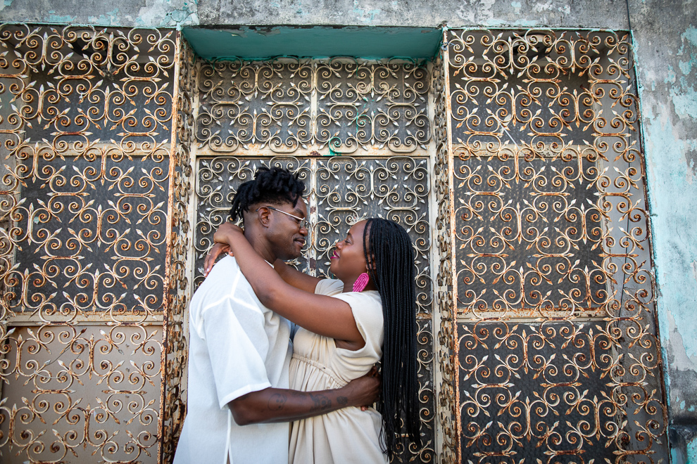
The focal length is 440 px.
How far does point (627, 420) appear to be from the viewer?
10.6 feet

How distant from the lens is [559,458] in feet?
10.4

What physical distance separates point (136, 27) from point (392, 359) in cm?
293

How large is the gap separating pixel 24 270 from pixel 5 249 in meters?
0.22

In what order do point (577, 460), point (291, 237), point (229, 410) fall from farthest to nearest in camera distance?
1. point (577, 460)
2. point (291, 237)
3. point (229, 410)

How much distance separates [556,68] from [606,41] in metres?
0.38

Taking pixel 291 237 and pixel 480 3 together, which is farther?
pixel 480 3

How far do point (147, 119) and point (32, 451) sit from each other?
2606 millimetres

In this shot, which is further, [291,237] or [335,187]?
[335,187]

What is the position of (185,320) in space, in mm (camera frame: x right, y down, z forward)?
(-1216, 659, 3270)

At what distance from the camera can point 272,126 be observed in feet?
12.0

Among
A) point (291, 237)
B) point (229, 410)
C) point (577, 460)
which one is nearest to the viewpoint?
point (229, 410)

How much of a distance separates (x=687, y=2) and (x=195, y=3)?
3730 millimetres

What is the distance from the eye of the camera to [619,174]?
354 centimetres

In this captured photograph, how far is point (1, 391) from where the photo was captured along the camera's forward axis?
332cm

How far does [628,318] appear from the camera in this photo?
10.2 feet

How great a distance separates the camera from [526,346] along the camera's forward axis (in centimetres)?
315

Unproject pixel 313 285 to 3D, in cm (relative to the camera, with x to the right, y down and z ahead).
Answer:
(-23, 36, 293)

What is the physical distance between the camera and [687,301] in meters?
3.08

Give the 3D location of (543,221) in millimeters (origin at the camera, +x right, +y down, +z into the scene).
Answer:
(1617, -85, 3627)

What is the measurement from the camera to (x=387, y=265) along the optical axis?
2.55 metres

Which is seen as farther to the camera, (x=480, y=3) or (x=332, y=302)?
(x=480, y=3)

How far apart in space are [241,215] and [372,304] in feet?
3.27
